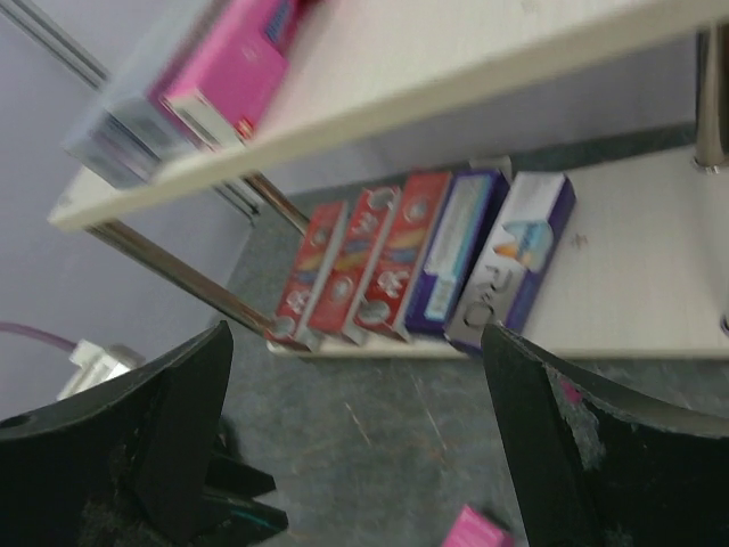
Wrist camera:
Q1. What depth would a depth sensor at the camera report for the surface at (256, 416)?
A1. approximately 614 millimetres

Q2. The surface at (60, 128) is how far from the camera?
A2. approximately 675 millimetres

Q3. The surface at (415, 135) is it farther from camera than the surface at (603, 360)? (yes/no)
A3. yes

